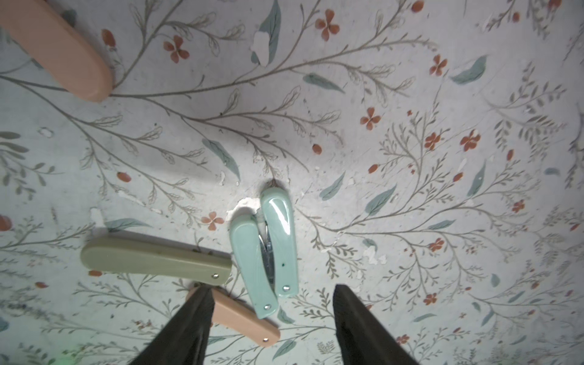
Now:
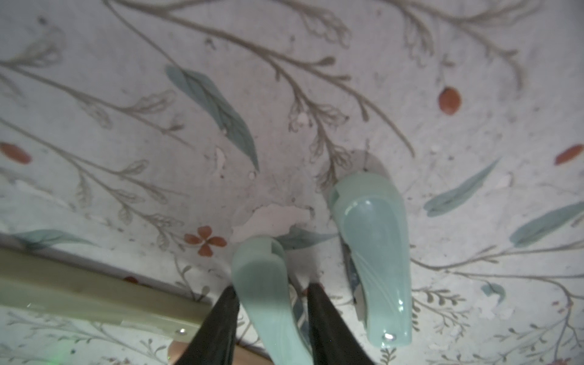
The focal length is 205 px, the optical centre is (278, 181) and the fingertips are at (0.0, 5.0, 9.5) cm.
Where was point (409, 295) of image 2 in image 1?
[323, 251]
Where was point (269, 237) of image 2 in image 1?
[246, 216]
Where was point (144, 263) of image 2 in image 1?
[176, 237]
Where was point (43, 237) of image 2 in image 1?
[122, 223]
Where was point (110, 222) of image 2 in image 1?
[162, 212]
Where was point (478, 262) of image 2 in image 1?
[355, 225]
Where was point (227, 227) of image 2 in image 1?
[224, 211]
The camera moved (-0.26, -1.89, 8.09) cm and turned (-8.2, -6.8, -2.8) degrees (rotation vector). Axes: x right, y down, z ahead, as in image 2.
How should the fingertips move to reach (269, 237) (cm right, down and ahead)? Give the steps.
In image 1: (246, 216)
Lens distortion: small
Without the rotation = (246, 216) rotated by (8.2, 6.8, 2.8) degrees = (270, 185)
Disparity in y = 185 − 237 = -52 px
Pixels from centre = 185 − 181 = 4 px
Depth = (focal length × move down − pixels from centre × move ahead) / disparity = (205 × (-1.89) − 4 × 8.09) / (-52) = (-387.45 − 32.36) / (-52) = -419.81 / (-52) = 8.1 cm
Right of the camera = (x − centre x) × depth / focal length = (269 − 278) × 8.1 / 205 = -0.4 cm
Down from the camera = (y − centre y) × depth / focal length = (237 − 181) × 8.1 / 205 = 2.2 cm
Offset = (right, down, depth) − fingertips = (-0.4, 2.2, 8.1) − (0.0, 5.0, 9.5) = (-0.4, -2.8, -1.4) cm
Between the fingers? no
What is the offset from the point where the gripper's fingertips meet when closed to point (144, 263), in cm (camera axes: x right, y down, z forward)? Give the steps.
In image 1: (176, 237)
Lens distortion: small
Without the rotation = (176, 237) rotated by (8.2, 6.8, 2.8) degrees = (205, 200)
Disparity in y = 200 − 263 = -63 px
Pixels from centre = 200 − 181 = 19 px
Depth = (focal length × move down − pixels from centre × move ahead) / disparity = (205 × (-1.89) − 19 × 8.09) / (-63) = (-387.45 − 153.71) / (-63) = -541.16 / (-63) = 8.6 cm
Right of the camera = (x − centre x) × depth / focal length = (144 − 278) × 8.6 / 205 = -5.6 cm
Down from the camera = (y − centre y) × depth / focal length = (263 − 181) × 8.6 / 205 = 3.4 cm
Offset = (right, down, depth) − fingertips = (-5.6, 3.4, 8.6) − (0.0, 5.0, 9.5) = (-5.6, -1.6, -0.9) cm
Between the fingers? no
